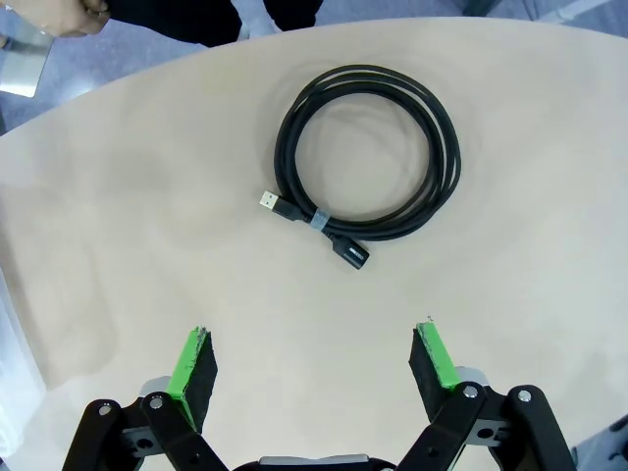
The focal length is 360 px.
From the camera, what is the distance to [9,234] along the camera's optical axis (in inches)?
11.72

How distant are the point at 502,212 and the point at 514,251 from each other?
4.4 centimetres

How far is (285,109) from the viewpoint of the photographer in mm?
287

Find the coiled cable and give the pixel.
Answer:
[368, 156]

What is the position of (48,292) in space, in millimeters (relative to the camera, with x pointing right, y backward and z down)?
(-293, -312, 56)

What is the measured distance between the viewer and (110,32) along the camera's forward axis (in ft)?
3.38

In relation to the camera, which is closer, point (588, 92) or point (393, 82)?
point (393, 82)

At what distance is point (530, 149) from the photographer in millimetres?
300

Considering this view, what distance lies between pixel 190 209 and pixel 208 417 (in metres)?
0.23

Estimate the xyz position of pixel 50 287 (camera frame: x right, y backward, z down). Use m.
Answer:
(-0.288, -0.311, 0.051)

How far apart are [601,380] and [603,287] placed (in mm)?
157

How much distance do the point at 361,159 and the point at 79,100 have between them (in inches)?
11.01

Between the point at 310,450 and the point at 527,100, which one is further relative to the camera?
the point at 310,450

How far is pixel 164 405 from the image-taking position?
89 mm

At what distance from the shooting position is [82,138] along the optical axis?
0.931 ft

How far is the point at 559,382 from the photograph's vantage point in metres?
0.36

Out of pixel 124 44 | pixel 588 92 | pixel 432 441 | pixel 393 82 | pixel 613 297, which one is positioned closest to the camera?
pixel 432 441

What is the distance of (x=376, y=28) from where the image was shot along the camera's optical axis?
275mm
